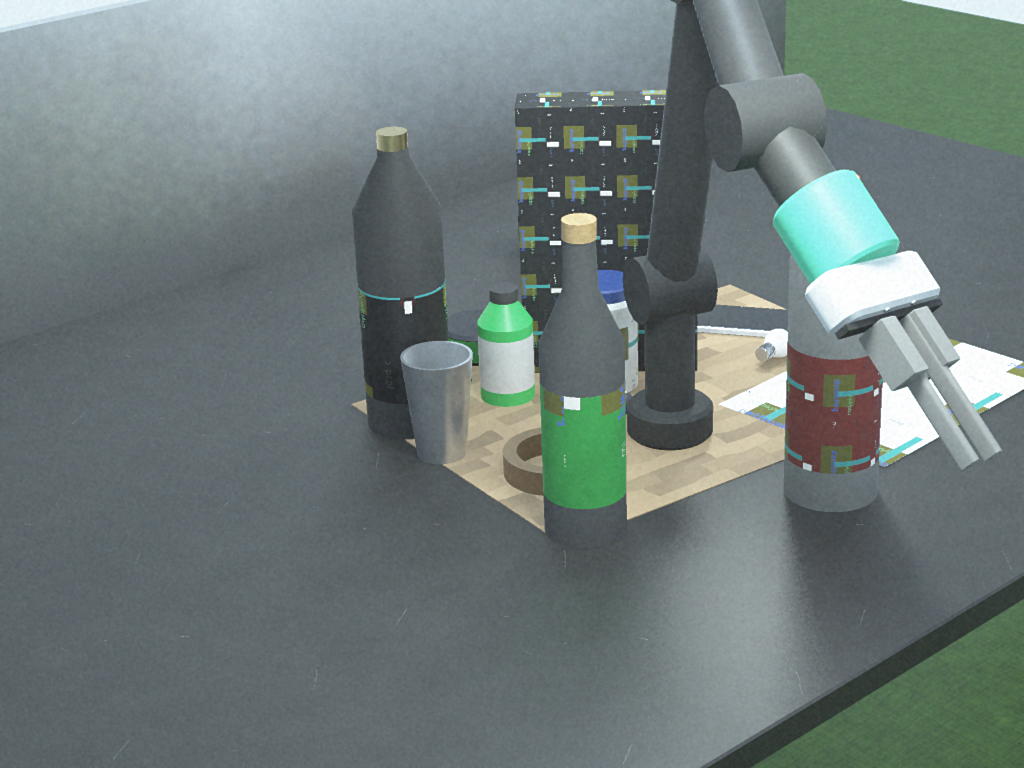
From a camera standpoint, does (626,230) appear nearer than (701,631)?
No

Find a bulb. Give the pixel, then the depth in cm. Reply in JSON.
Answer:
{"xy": [773, 345], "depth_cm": 206.8}

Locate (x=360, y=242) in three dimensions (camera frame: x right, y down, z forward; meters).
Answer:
(-0.148, -0.138, 1.872)

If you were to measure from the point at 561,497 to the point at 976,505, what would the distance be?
0.392 metres

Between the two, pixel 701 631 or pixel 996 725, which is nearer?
pixel 701 631

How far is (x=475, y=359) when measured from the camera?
2094 millimetres

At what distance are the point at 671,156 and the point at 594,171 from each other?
23.2 cm

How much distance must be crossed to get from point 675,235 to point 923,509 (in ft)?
1.126

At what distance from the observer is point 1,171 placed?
7.036 feet

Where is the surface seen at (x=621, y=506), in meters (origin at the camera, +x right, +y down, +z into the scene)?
(0.099, 0.111, 1.732)

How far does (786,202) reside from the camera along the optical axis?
1.427 meters

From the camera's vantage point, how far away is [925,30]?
6.798m

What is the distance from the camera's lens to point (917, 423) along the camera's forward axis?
193.3 centimetres

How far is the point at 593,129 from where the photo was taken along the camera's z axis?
195.9cm

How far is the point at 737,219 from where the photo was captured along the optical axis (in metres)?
2.495

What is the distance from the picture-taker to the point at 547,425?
1.698m

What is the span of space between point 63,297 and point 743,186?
0.932 meters

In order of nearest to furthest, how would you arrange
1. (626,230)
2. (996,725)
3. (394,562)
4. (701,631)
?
(701,631) → (394,562) → (626,230) → (996,725)
